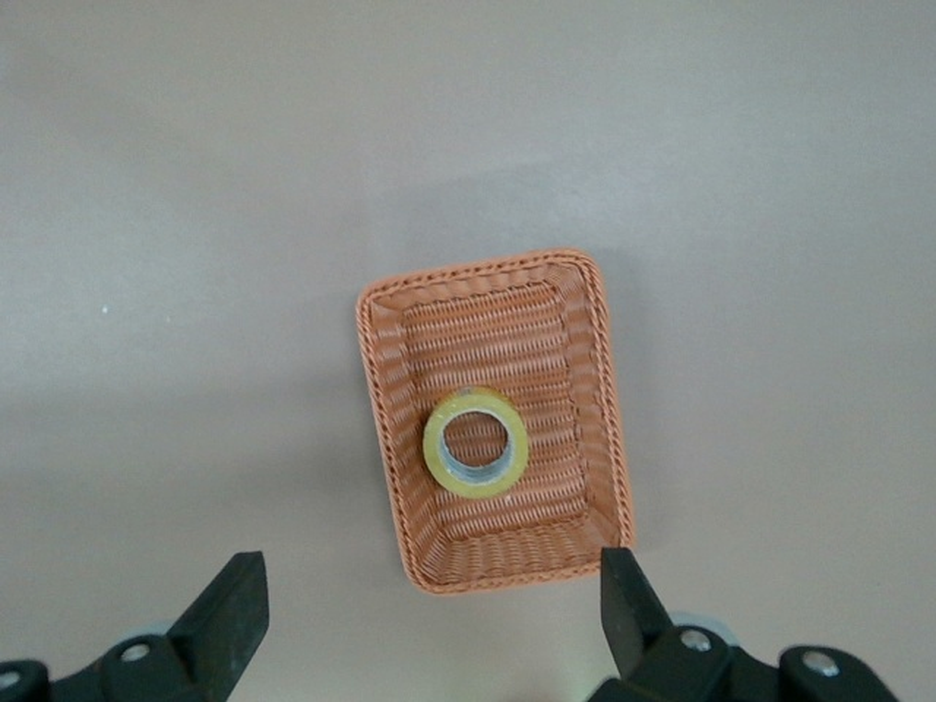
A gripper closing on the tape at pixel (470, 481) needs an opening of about 10.5 cm.
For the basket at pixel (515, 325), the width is 23.2 cm.
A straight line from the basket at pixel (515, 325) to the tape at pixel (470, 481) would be 16.6 cm long.
